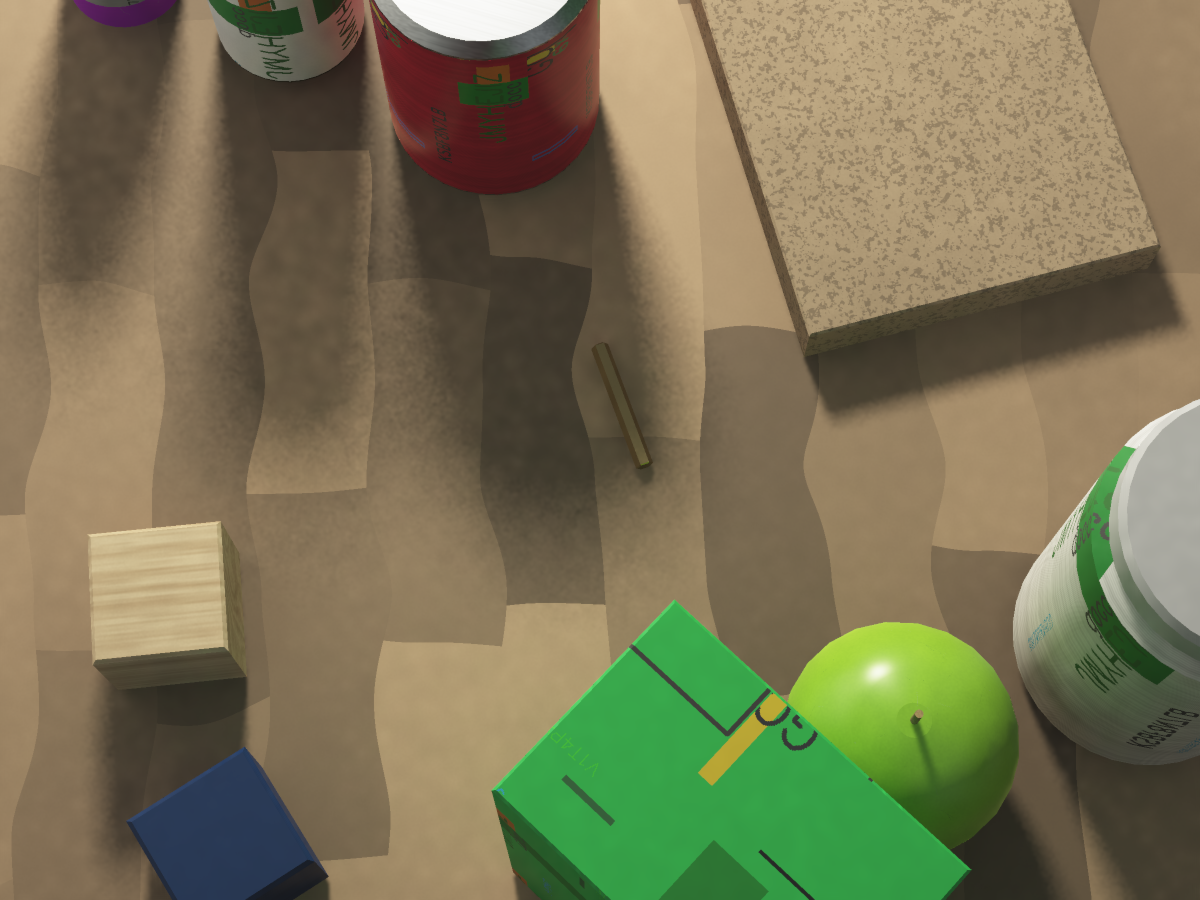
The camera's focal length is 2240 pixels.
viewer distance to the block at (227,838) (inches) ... 27
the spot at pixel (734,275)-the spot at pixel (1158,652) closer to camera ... spot at pixel (1158,652)
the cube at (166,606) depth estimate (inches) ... 27
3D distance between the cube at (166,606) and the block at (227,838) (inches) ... 3
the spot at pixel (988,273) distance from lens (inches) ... 30
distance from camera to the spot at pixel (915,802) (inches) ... 26
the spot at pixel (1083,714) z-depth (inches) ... 27
